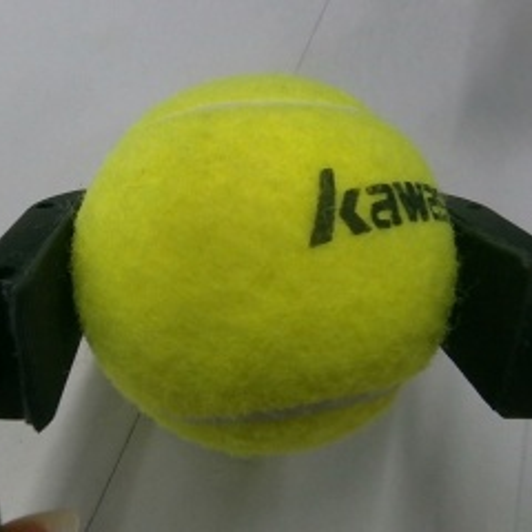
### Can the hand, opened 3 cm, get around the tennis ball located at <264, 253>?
no

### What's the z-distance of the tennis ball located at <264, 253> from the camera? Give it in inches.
2.6

